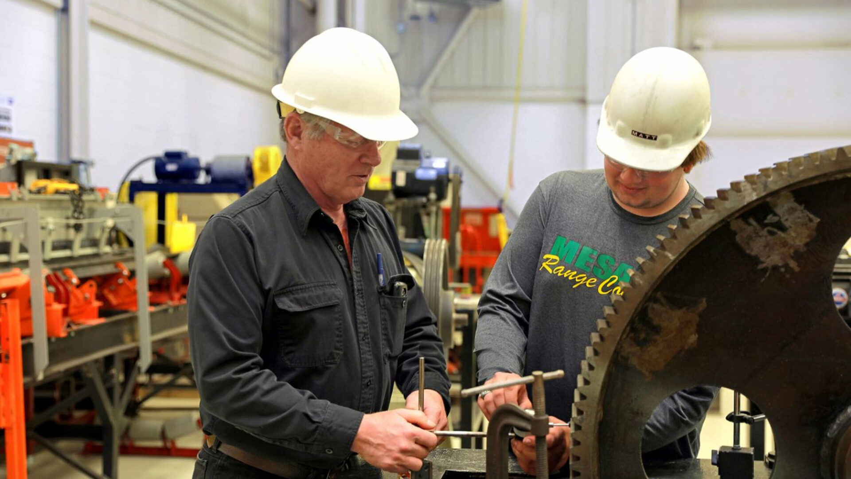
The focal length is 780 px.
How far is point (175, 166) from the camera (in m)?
4.707
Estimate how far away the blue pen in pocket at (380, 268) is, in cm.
139.3
